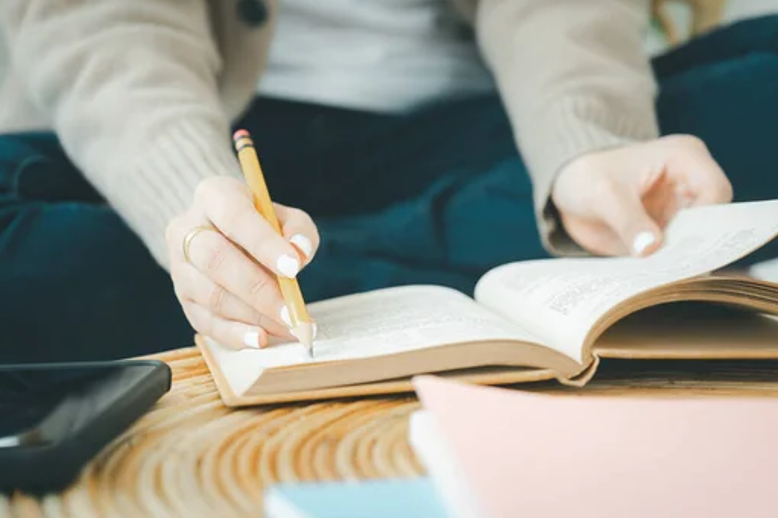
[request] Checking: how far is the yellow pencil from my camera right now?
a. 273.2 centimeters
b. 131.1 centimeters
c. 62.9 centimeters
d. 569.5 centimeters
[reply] c. 62.9 centimeters
